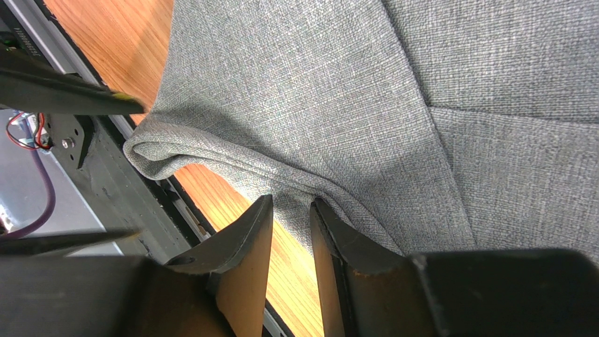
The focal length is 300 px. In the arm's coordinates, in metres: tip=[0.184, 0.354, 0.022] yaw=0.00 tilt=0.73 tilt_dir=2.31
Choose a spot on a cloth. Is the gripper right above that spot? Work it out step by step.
Cloth: pixel (292, 108)
Spot straight below the gripper: (295, 201)
Error right in the image ≈ -0.002 m
Error up in the image ≈ 0.046 m
Image right, in the arm's axes = (cos(yaw), sin(yaw)) = (cos(0.00), sin(0.00)) = (1.000, 0.000)
Image up, in the arm's axes = (-sin(yaw), cos(yaw)) = (0.000, 1.000)
Move = error right * image right + error up * image up = -0.002 * (1.000, 0.000) + 0.046 * (0.000, 1.000) = (-0.002, 0.046) m
Target = tip + move = (0.184, 0.354) + (-0.002, 0.046) = (0.182, 0.400) m
Distance to move = sqrt((-0.002)^2 + 0.046^2) = 0.046 m
Lined up (within 0.02 m)? 0.046 >= 0.02, so no
